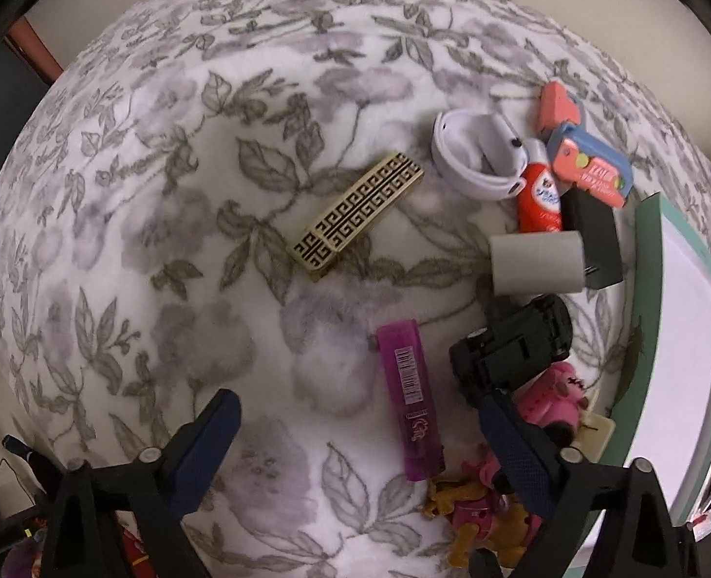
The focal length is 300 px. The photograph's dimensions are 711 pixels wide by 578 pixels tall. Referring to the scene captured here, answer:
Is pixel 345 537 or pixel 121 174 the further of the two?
pixel 121 174

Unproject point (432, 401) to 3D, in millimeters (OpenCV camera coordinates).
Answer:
(36, 53, 131)

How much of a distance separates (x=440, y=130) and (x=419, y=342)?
11.7cm

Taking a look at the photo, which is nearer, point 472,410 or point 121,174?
point 472,410

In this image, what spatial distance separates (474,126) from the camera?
156 mm

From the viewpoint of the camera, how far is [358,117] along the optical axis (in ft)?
0.553

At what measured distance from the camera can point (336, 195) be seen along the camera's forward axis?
158 mm

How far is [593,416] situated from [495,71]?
254 mm

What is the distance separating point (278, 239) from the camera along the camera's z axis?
0.154m

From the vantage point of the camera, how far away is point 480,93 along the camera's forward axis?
17.4 centimetres

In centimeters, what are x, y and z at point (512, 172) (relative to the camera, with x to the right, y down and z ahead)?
(8.6, -6.6, 14.0)

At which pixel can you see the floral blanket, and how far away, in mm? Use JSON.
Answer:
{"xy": [212, 315], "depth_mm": 147}

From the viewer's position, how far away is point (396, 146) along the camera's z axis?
16.4cm

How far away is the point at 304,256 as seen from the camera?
138 mm

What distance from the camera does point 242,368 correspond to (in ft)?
0.468

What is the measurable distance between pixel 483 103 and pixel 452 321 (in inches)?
6.29

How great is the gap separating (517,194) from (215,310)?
0.182 meters

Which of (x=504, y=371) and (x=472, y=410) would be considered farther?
(x=472, y=410)
